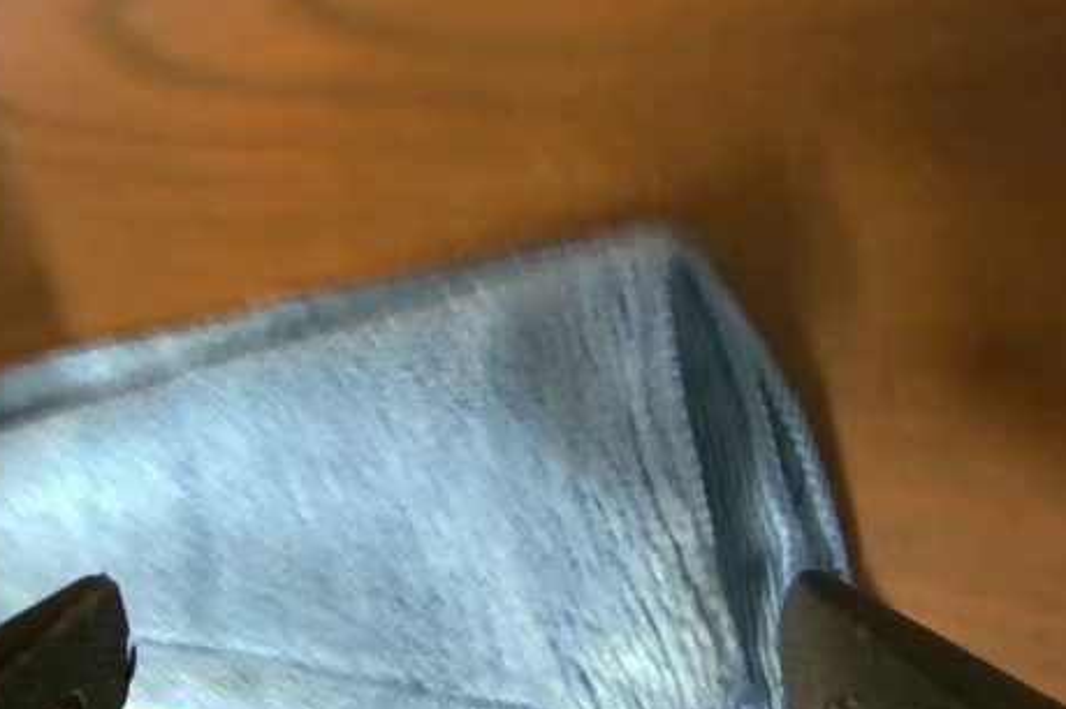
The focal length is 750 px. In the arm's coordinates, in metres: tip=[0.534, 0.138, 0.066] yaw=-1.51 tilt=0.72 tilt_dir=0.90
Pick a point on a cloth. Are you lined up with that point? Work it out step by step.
Cloth: at (441, 496)
Spot straight below the gripper: (621, 540)
Gap right in the picture ≈ -0.042 m
Gap up in the picture ≈ 0.006 m
Picture right, in the arm's axes = (cos(yaw), sin(yaw)) = (cos(-1.51), sin(-1.51)) = (0.061, -0.998)
Picture up, in the arm's axes = (-sin(yaw), cos(yaw)) = (0.998, 0.061)
Move = gap right · picture right + gap up · picture up = -0.042 · (0.061, -0.998) + 0.006 · (0.998, 0.061) = (0.003, 0.042) m
Target = tip + move = (0.534, 0.138) + (0.003, 0.042) = (0.537, 0.180) m
Distance to move = √(0.003² + 0.042²) = 0.042 m
Lined up (within 0.02 m)? 0.042 ≥ 0.02, so no
